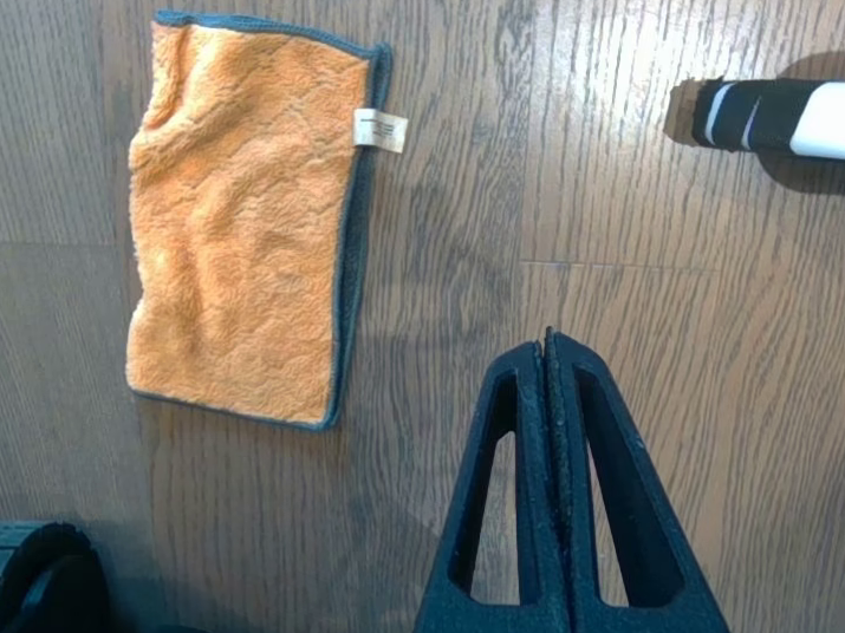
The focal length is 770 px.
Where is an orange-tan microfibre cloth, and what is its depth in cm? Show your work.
Location: (251, 168)
Edges: (220, 409), (270, 22)
Apparent size = √((270 − 220)² + (409 − 22)²) = 390 px
Real size ≈ 23.6 cm
Depth = focal length × real size / apparent size = 770 × 23.6 / 390 = 46.6 cm
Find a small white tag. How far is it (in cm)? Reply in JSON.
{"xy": [377, 126], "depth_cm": 43.5}
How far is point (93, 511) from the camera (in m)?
0.54
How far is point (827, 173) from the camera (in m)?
0.45
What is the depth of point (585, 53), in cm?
42.9
